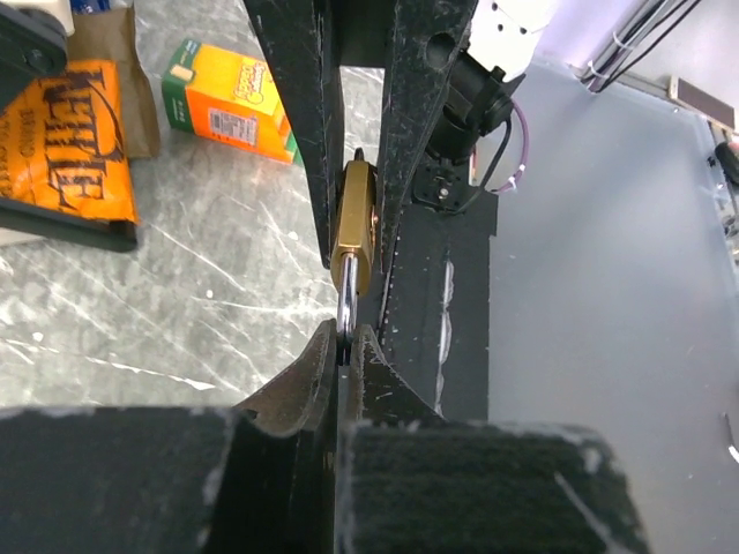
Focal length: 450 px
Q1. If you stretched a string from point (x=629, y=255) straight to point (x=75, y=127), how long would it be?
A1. Just about 64.7 centimeters.

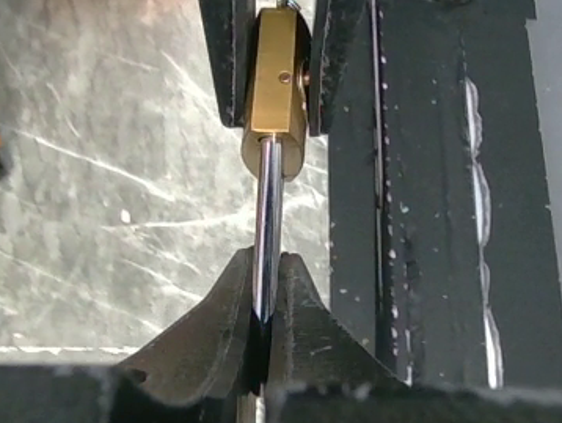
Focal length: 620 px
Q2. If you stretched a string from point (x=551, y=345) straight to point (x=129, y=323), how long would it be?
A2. Just about 27.3 centimeters.

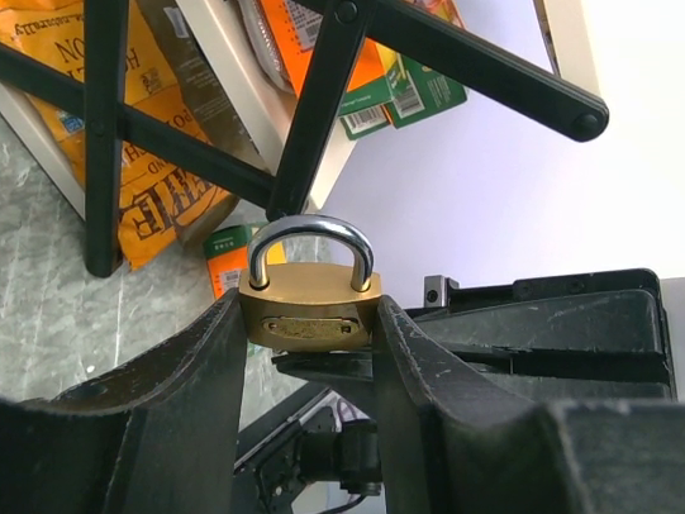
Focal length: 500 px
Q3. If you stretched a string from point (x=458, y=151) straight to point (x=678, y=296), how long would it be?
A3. Just about 65.4 centimeters.

